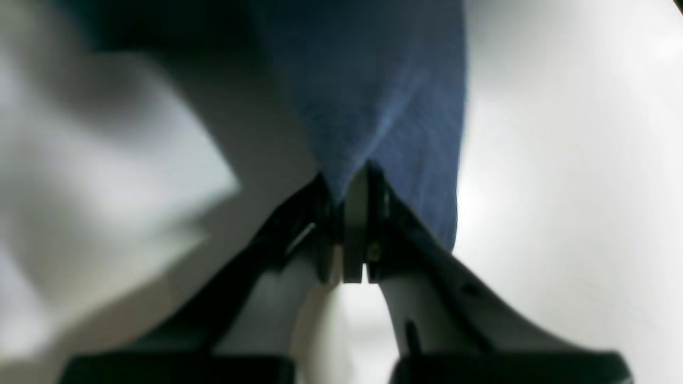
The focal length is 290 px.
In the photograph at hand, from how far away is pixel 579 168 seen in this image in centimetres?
15.8

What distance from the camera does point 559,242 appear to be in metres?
0.144

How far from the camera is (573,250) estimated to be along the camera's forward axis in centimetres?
14.5

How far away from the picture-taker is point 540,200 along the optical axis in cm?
14.8

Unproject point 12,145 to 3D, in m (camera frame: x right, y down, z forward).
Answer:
(-0.106, -0.016, 0.089)

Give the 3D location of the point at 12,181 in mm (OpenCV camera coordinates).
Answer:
(-103, -4, 87)

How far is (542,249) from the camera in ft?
0.463

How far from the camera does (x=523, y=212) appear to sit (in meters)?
0.144

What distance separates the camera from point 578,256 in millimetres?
144

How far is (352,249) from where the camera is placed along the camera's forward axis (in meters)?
0.094

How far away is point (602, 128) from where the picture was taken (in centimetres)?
16.8

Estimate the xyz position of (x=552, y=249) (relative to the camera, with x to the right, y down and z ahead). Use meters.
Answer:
(0.101, 0.027, 0.142)
